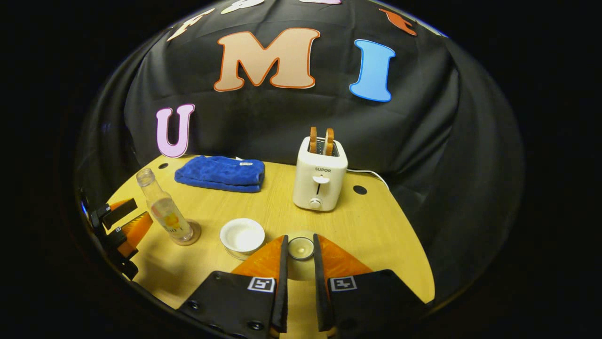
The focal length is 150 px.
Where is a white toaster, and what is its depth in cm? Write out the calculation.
Position in the image: (320, 168)
Edges: (296, 170), (343, 178)
Apparent size = √((343 - 296)² + (178 - 170)²) = 48 px
Actual size ≈ 11.5 cm
Distance = focal length · actual size / apparent size = 150 · 11.5 / 48 = 35.9 cm
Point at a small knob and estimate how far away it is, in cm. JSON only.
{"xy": [314, 203], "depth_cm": 37.6}
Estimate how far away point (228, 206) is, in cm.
39.0
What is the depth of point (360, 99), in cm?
45.2
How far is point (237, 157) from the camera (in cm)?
63.4
